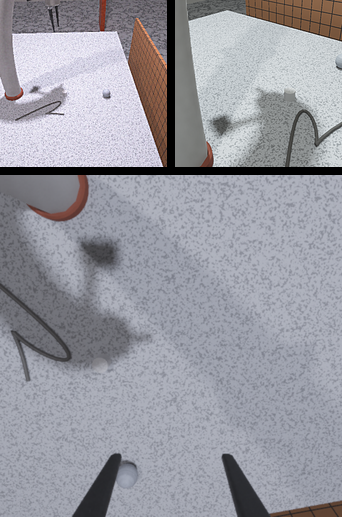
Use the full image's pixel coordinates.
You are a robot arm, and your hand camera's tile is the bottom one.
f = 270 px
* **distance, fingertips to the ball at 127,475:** 366 millimetres
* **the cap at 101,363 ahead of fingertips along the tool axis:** 278 millimetres
